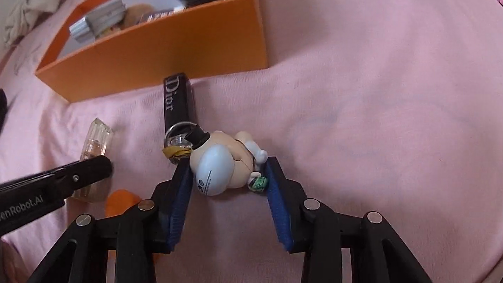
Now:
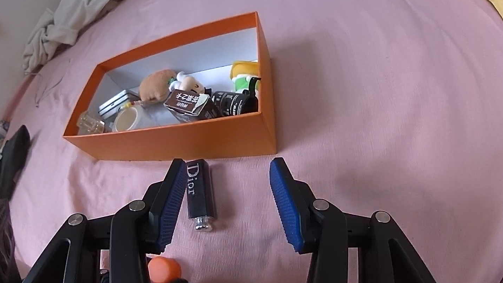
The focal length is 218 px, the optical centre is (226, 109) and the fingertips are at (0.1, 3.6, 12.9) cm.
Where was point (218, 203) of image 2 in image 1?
[201, 121]
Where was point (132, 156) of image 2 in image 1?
[106, 89]
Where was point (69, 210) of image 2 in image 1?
[37, 160]
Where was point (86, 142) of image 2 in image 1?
[60, 75]
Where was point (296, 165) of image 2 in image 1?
[292, 74]
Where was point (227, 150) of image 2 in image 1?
[212, 65]
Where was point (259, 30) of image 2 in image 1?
out of view
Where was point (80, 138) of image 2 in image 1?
[53, 69]
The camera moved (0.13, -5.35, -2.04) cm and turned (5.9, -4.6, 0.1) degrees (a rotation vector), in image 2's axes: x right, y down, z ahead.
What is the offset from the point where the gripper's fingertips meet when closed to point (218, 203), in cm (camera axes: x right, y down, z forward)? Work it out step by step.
In image 1: (201, 121)
Lens distortion: too large to triangulate
Estimated depth ~ 16.7 cm
Right of the camera ~ -0.7 cm
Down from the camera ~ 7.8 cm
Offset = (right, down, depth) - fingertips = (-0.7, 7.8, 16.7) - (0.1, 3.6, 12.9) = (-0.8, 4.2, 3.8) cm
If I closed now, would that point be between the fingertips? no
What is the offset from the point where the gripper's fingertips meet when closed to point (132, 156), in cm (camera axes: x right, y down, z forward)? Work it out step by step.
In image 1: (106, 89)
Lens distortion: too large to triangulate
Estimated depth ~ 21.4 cm
Right of the camera ~ -10.1 cm
Down from the camera ~ 5.0 cm
Offset = (right, down, depth) - fingertips = (-10.1, 5.0, 21.4) - (0.1, 3.6, 12.9) = (-10.2, 1.4, 8.5) cm
If I closed now, would that point be between the fingertips? no
